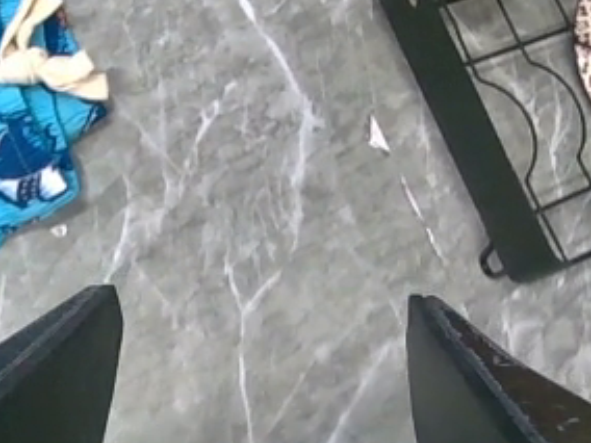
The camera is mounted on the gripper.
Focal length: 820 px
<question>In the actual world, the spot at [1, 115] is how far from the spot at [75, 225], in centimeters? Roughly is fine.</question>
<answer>6</answer>
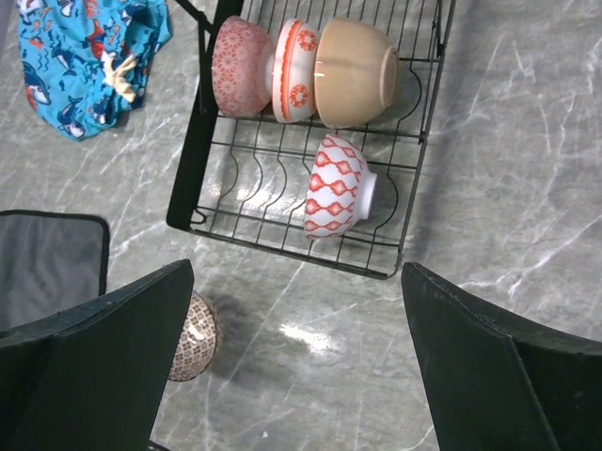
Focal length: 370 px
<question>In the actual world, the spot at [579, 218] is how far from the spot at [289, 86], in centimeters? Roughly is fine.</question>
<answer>33</answer>
